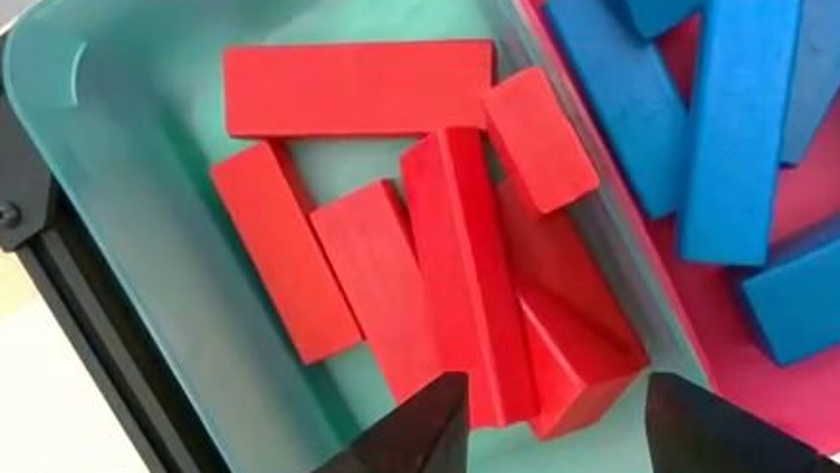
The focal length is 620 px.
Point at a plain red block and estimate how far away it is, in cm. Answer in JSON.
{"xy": [452, 210], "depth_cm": 17.9}
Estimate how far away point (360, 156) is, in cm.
22.1
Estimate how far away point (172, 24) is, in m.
0.195
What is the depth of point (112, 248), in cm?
17.1
